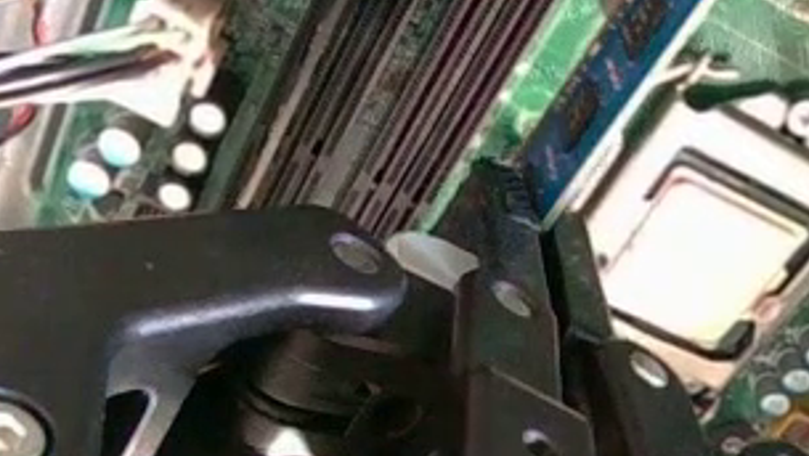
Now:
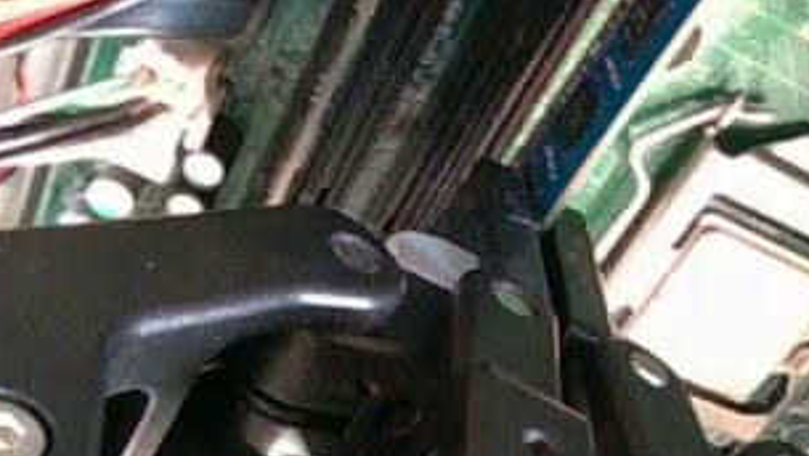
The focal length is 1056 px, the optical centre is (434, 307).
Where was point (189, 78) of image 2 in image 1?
[195, 28]
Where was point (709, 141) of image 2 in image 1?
[678, 97]
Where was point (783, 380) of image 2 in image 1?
[750, 328]
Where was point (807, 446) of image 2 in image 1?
[773, 392]
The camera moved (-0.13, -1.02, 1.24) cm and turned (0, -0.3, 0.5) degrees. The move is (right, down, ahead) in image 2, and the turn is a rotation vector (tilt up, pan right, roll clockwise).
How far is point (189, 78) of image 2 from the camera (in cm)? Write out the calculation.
Match in image 1: (195, 28)
Lens distortion: small
Without the rotation = (195, 28) rotated by (0, 0.3, -0.5) degrees = (198, 30)
Parallax in y = 30 - 78 = -48 px
Pixels from centre = 30 - 307 = -277 px
Depth = (focal length * move down - pixels from centre * move ahead) / parallax = (1056 * (-1.02) - (-277) * 1.24) / (-48) = (-1077.12 - (-343.48)) / (-48) = -733.64 / (-48) = 15.3 cm
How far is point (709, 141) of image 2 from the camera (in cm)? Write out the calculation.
Match in image 1: (678, 97)
Lens distortion: small
Without the rotation = (678, 97) rotated by (0, 0.3, -0.5) degrees = (682, 95)
Parallax in y = 95 - 141 = -46 px
Pixels from centre = 95 - 307 = -212 px
Depth = (focal length * move down - pixels from centre * move ahead) / parallax = (1056 * (-1.02) - (-212) * 1.24) / (-46) = (-1077.12 - (-262.88)) / (-46) = -814.24 / (-46) = 17.7 cm
